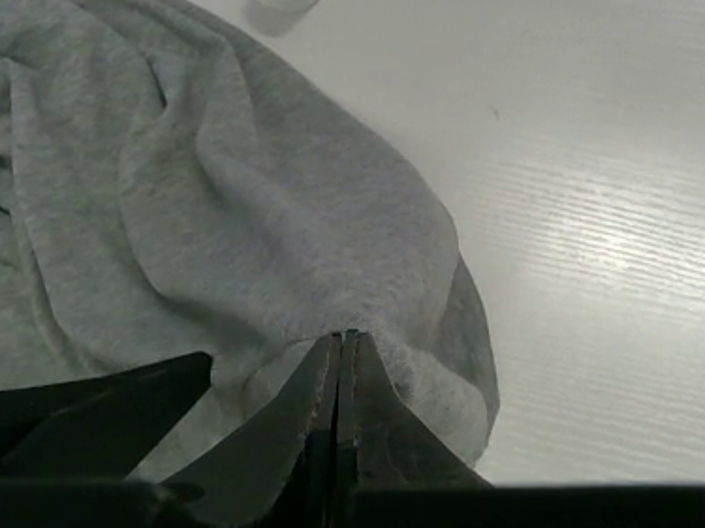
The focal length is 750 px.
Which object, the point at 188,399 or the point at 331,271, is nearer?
the point at 188,399

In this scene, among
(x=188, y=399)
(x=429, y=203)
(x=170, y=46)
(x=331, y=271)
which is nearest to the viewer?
(x=188, y=399)

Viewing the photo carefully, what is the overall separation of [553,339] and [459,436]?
7.3 cm

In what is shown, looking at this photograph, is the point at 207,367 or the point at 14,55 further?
the point at 14,55

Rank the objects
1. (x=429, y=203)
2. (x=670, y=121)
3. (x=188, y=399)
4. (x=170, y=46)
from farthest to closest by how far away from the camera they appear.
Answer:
(x=170, y=46)
(x=670, y=121)
(x=429, y=203)
(x=188, y=399)

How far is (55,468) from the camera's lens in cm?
21.0

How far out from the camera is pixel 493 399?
315mm

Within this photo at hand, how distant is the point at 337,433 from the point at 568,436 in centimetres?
24.7

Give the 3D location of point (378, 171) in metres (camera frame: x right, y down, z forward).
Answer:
(0.012, -0.040, 0.324)

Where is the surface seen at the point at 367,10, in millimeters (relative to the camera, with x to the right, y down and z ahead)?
(8, -129, 376)

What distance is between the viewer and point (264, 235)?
0.305 m

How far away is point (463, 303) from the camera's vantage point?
0.321 m

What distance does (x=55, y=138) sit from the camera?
13.25 inches

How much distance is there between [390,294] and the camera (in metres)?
0.284

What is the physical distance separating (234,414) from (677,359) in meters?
0.188

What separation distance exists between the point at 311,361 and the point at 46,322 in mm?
246

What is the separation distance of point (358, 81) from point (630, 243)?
15.2 centimetres

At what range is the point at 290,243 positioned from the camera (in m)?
0.297

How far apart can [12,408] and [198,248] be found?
5.01 inches

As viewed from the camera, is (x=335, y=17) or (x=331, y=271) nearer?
(x=331, y=271)

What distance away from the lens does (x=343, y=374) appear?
0.396ft

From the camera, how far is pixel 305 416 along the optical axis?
10.1cm

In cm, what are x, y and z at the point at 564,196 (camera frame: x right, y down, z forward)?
(9.8, -3.1, 33.9)
